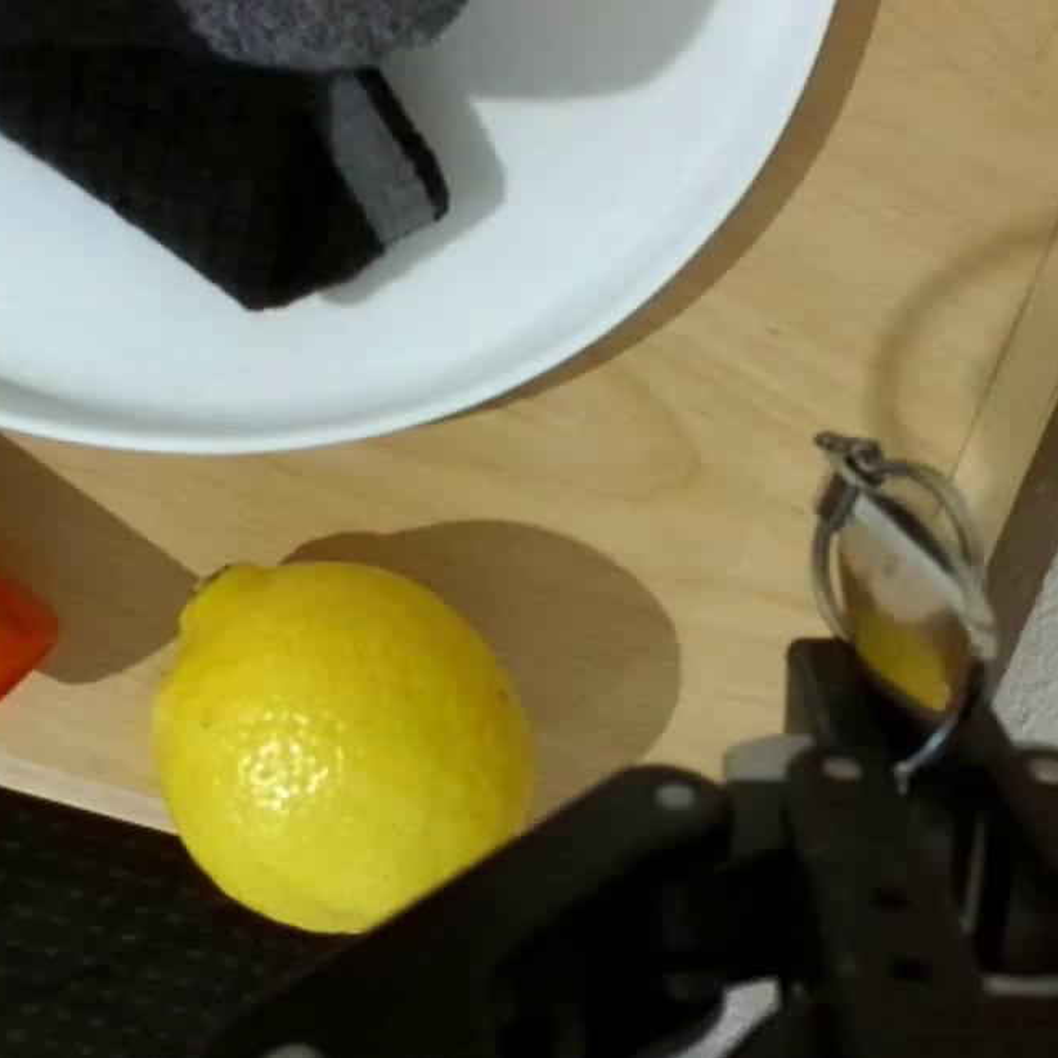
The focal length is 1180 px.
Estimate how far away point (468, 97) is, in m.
0.237
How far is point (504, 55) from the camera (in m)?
0.238
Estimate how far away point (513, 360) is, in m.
0.241
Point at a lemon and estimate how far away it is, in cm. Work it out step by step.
Pixel: (343, 734)
Endpoints: (177, 827), (477, 633)
Apparent size = √((477 - 177)² + (827 - 633)²) = 357 px
Physical size ≈ 6.2 cm
Depth = focal length · physical size / apparent size = 1180 · 6.2 / 357 = 20.5 cm
